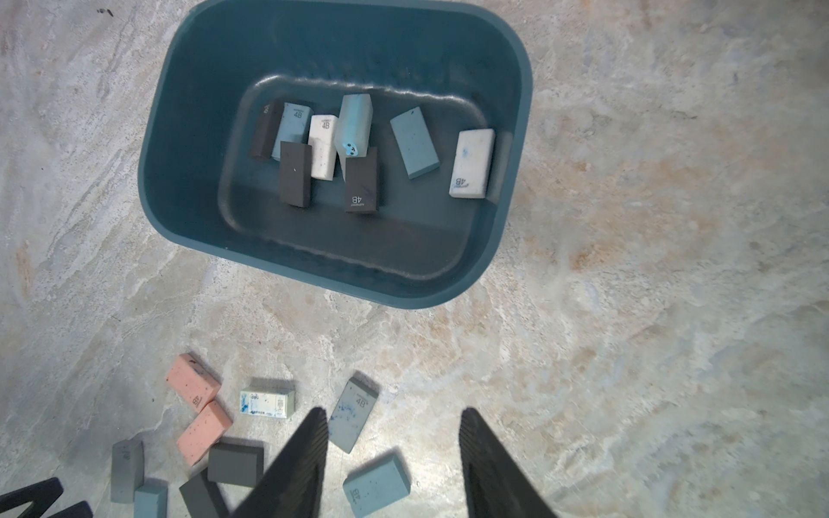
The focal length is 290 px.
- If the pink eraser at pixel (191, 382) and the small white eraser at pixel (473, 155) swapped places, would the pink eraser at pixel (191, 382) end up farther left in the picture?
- No.
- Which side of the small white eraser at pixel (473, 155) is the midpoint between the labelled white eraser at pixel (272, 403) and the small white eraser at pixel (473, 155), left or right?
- Left.
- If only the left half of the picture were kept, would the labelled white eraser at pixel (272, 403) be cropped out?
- No.
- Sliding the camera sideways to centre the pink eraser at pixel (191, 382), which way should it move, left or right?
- Left.
